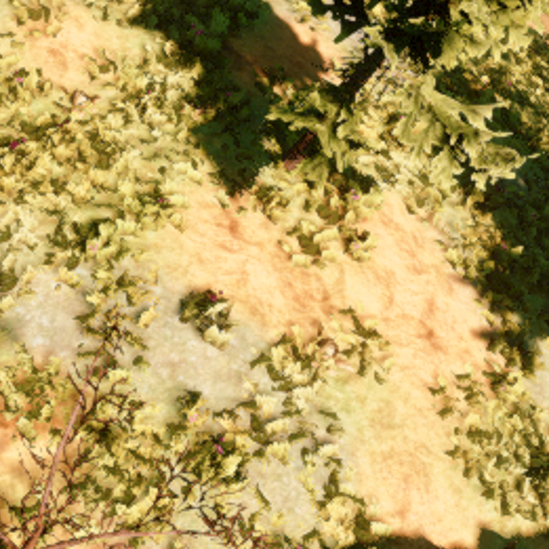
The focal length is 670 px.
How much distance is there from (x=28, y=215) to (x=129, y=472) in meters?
3.09

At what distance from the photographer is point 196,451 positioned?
6580 millimetres

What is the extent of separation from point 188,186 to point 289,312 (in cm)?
203

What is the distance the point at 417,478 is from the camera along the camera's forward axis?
7.74 metres

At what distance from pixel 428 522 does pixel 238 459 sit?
8.19 ft

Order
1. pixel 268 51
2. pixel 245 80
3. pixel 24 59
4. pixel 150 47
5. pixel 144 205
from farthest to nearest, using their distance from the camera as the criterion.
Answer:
pixel 268 51
pixel 245 80
pixel 150 47
pixel 24 59
pixel 144 205

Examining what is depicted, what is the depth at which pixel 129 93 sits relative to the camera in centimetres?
877

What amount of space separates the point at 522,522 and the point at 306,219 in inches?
177

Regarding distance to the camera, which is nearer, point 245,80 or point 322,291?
point 322,291

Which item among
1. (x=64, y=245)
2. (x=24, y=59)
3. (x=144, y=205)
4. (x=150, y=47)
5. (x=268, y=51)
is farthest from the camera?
(x=268, y=51)

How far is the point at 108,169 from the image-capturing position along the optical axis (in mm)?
8043

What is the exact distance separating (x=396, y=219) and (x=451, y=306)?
4.74 ft

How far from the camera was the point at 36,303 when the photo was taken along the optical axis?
22.6ft

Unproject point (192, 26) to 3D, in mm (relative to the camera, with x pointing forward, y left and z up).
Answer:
(9569, 1212, 3483)

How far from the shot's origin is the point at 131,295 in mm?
7243

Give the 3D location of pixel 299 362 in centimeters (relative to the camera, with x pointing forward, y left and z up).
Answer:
(772, -24, -102)

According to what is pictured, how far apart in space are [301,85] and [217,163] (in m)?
2.51

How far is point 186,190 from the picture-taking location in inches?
331

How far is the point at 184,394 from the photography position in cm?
689

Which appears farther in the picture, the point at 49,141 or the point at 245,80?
the point at 245,80

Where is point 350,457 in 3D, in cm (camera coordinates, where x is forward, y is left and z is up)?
(745, -79, -202)

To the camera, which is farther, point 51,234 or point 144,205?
point 144,205

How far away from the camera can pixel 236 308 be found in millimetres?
7803
